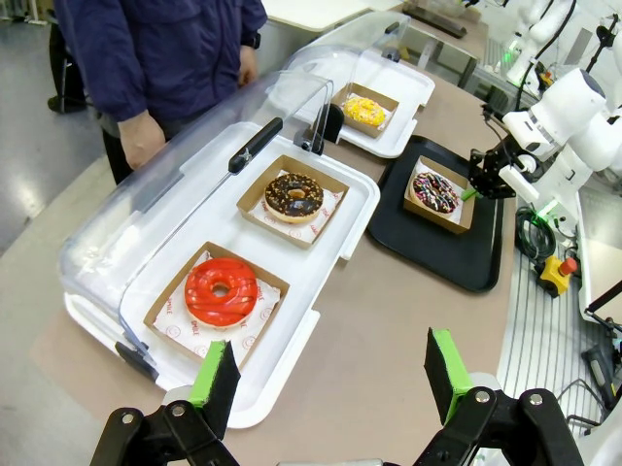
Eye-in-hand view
Operator: Which is at a greater distance from the camera, the tray near (457, 262) or the yellow donut near (364, 110)?
Robot: Farther: the yellow donut
Operator: Estimate depth: pixel (171, 302). I need it in inches.
Robot: The depth is 16.8in.
Operator: closer one? pixel (505, 87) / pixel (59, 378)
Robot: That would be pixel (59, 378).
Operator: please estimate depth for pixel (262, 451)
I need it in inches.
Robot: Roughly 14.2in.
Operator: Say the depth of pixel (162, 304). I need it in inches.
Robot: About 16.5in.
Operator: Report the depth value at pixel (484, 240). I need it in inches.
Robot: Its depth is about 24.3in.
Operator: If I'm looking through this camera, how far away is pixel (321, 160) in inches?
Robot: That's 23.8in.
Operator: need distance the tray near (457, 262) to pixel (321, 160)
I need it in inches.
Robot: Looks like 11.7in.
